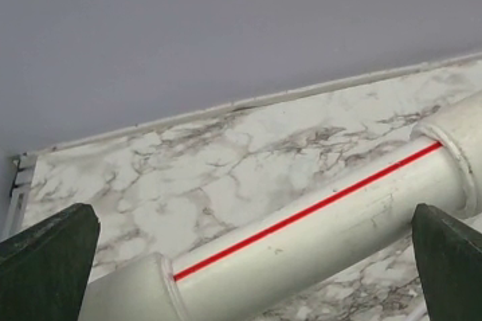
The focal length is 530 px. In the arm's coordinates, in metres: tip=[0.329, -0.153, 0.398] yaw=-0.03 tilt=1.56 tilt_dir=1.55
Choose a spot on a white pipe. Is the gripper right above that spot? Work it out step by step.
White pipe: pixel (235, 277)
Where the gripper would land: (255, 216)
Error right in the picture ≈ -0.005 m
Error up in the picture ≈ -0.017 m
Picture right, in the arm's axes = (cos(yaw), sin(yaw)) = (cos(-0.03), sin(-0.03)) = (1.000, -0.030)
Picture up, in the arm's axes = (-sin(yaw), cos(yaw)) = (0.030, 1.000)
Move = error right × picture right + error up × picture up = -0.005 × (1.000, -0.030) + (-0.017) × (0.030, 1.000) = (-0.006, -0.017) m
New position = tip + move = (0.329, -0.153) + (-0.006, -0.017) = (0.323, -0.170) m
Distance to move = √((-0.006)² + (-0.017)²) = 0.018 m
Lined up (within 0.02 m)? 0.018 < 0.02, so yes
